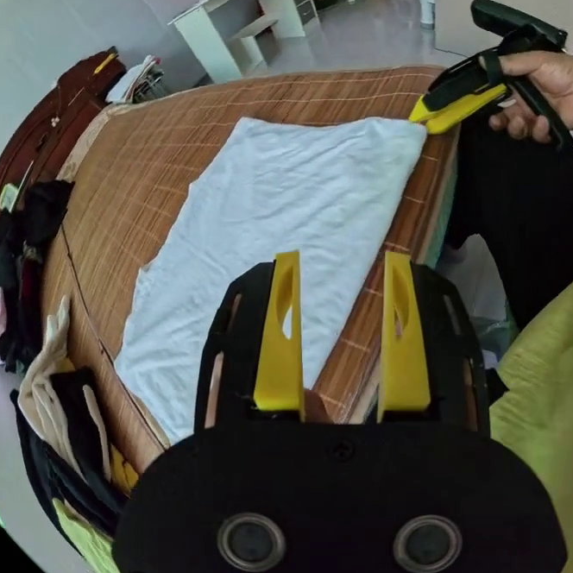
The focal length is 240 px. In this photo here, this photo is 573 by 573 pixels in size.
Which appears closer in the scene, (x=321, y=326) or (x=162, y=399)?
(x=321, y=326)

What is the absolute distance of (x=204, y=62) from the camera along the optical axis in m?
1.318

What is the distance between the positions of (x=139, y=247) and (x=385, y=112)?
1.717 ft

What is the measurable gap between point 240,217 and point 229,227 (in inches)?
0.85

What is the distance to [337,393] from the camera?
8.49 inches

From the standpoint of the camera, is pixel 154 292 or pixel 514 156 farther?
pixel 154 292

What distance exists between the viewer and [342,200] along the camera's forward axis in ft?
0.842

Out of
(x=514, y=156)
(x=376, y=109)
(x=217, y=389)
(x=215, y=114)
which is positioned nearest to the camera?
(x=217, y=389)

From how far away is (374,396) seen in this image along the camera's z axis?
20.8cm

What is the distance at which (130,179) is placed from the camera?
2.017ft

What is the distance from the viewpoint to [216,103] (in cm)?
52.0

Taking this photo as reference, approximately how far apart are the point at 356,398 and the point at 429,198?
217mm

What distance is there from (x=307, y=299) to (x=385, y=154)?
185 mm

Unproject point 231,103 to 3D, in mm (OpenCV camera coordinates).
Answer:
(-155, -430, 487)

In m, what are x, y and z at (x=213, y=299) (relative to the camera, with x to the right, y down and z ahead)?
(-0.099, 0.017, 0.329)

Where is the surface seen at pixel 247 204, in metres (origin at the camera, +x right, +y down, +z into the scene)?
(-0.060, -0.116, 0.345)

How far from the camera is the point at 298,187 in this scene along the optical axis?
0.991ft

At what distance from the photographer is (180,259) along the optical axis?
38.4 cm

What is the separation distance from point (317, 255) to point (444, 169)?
181 mm

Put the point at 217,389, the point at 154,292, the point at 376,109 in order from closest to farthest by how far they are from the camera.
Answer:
the point at 217,389
the point at 376,109
the point at 154,292

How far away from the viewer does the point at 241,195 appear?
1.177 ft

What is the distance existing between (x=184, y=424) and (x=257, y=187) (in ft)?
1.137

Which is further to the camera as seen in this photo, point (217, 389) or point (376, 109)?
point (376, 109)
